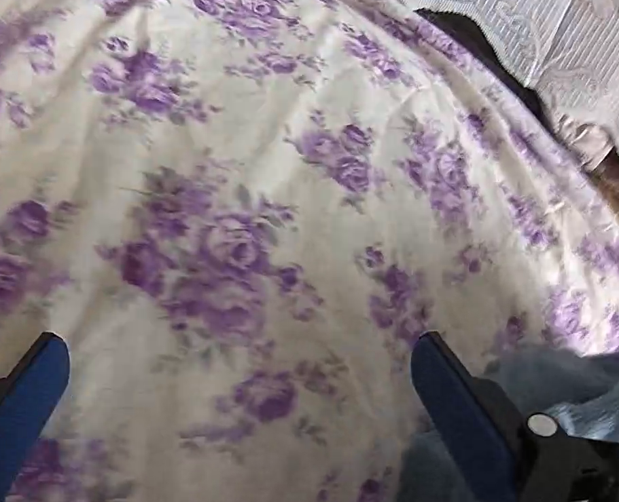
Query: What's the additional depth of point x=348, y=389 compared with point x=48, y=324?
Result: 4.3cm.
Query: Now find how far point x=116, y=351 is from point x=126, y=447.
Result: 2.9cm.
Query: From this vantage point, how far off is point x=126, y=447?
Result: 10.0cm.
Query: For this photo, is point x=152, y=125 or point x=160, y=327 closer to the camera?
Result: Point x=160, y=327.
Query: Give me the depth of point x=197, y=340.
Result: 12.6cm.
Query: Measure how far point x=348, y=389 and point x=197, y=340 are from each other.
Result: 5.9cm.
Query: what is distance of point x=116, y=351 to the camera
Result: 11.2cm.
